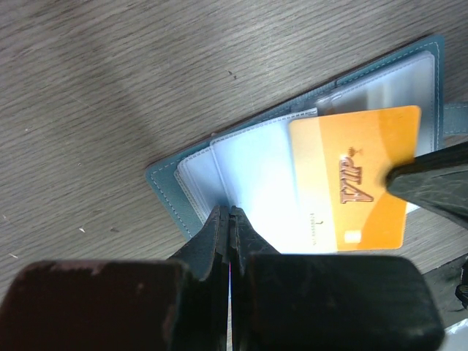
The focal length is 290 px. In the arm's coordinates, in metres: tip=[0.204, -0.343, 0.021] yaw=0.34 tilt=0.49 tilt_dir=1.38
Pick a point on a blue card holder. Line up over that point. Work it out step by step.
Blue card holder: pixel (161, 173)
Going straight down, the gripper lands at: (224, 204)
Gap right in the picture: about -0.031 m
Gap up in the picture: about 0.023 m
Picture right, in the arm's axes = (cos(yaw), sin(yaw)) = (cos(0.34), sin(0.34)) = (0.943, 0.333)
Picture up, in the arm's axes = (-sin(yaw), cos(yaw)) = (-0.333, 0.943)
Move = gap right * picture right + gap up * picture up = -0.031 * (0.943, 0.333) + 0.023 * (-0.333, 0.943) = (-0.037, 0.011) m
Target = tip + move = (0.204, -0.343) + (-0.037, 0.011) = (0.167, -0.332) m
Distance to move = sqrt((-0.037)^2 + 0.011^2) = 0.039 m
Lined up to begin with (within 0.02 m)? 0.039 >= 0.02, so no
